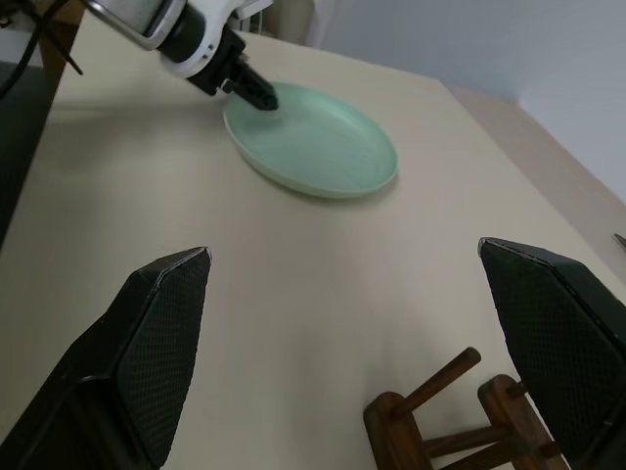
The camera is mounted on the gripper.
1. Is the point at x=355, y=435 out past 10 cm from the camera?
yep
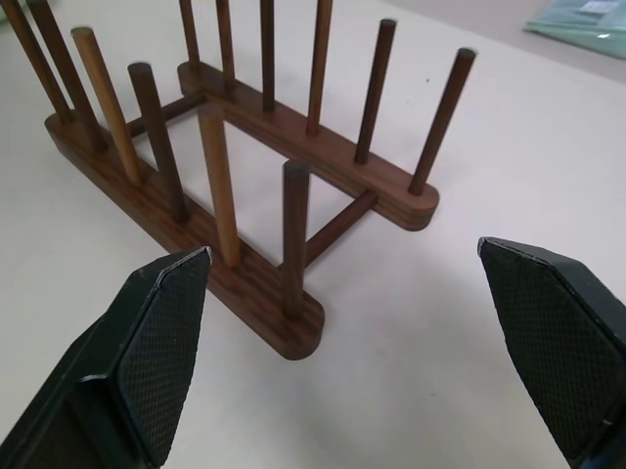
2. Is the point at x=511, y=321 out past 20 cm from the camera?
nope
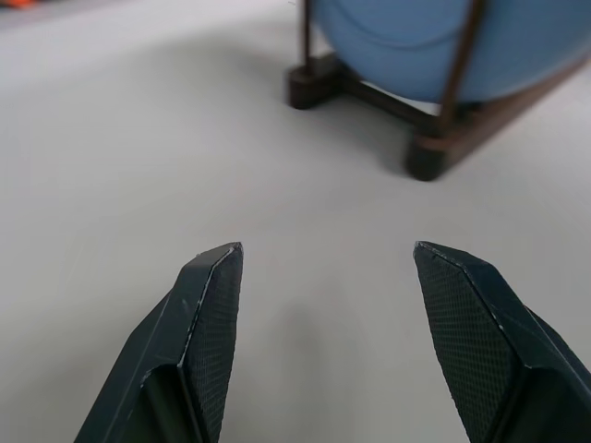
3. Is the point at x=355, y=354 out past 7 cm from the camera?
yep
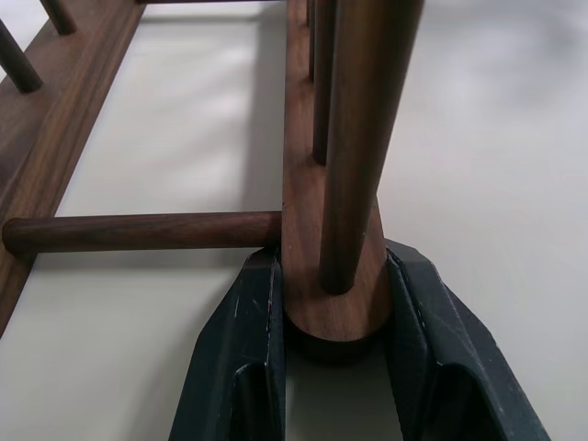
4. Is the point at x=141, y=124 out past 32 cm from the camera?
nope
